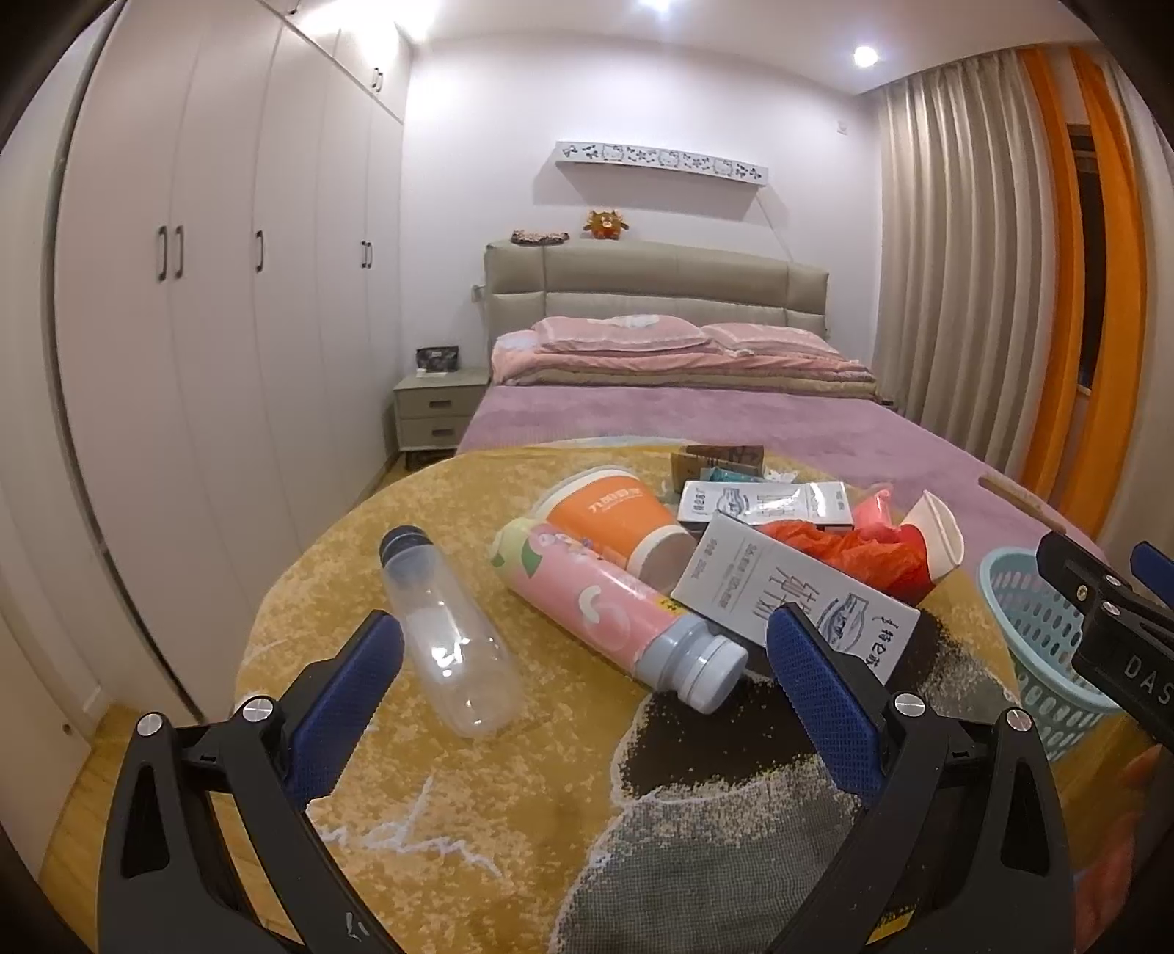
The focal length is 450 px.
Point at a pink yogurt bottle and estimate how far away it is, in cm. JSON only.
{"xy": [621, 617], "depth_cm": 23.5}
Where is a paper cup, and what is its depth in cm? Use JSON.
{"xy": [605, 508], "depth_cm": 33.3}
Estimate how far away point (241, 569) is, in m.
0.959
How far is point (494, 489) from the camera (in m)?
0.442
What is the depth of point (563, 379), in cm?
165.6
